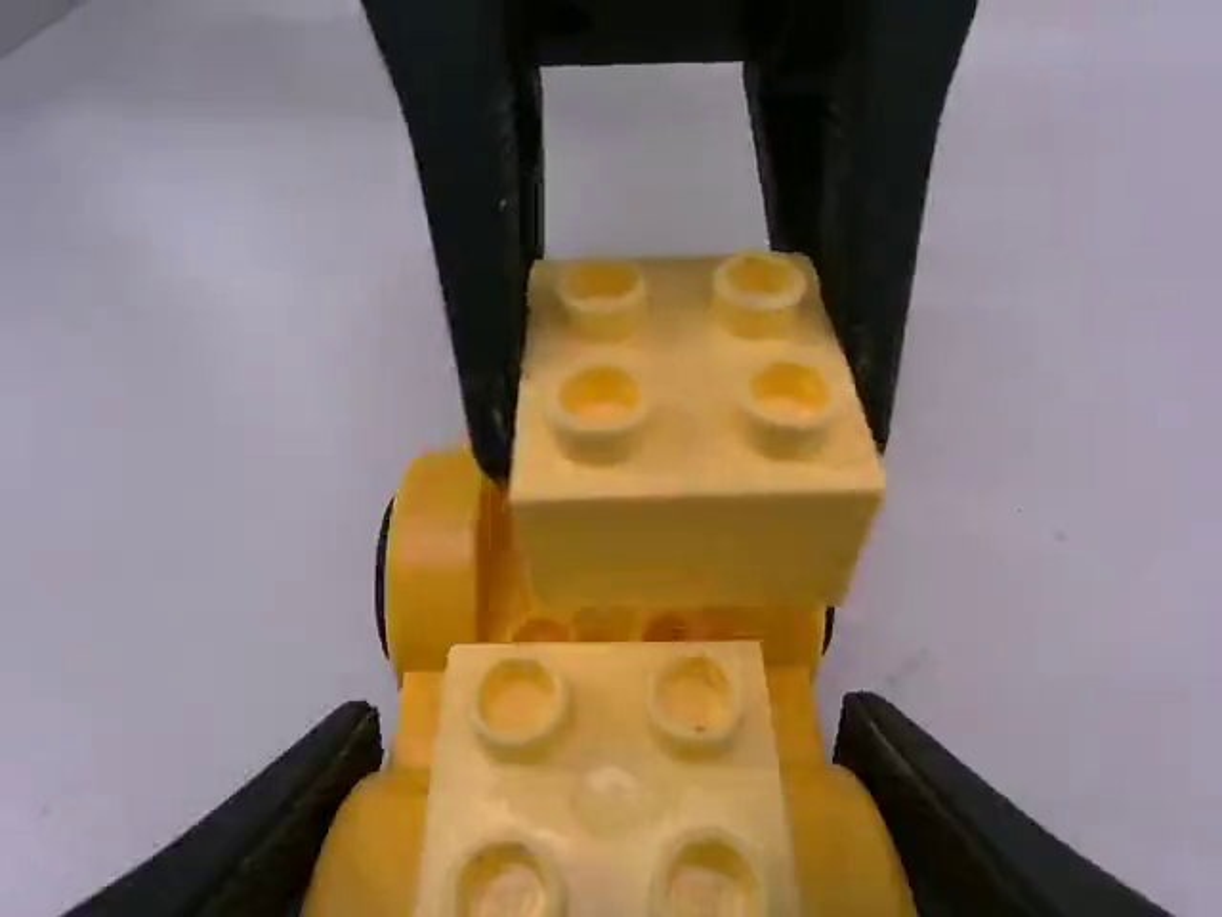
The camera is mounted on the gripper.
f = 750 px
Is the loose block more than 5.7 centimetres in width?
Nope.

Identify whichever of the loose block and the car lies farther from the camera.
The car.

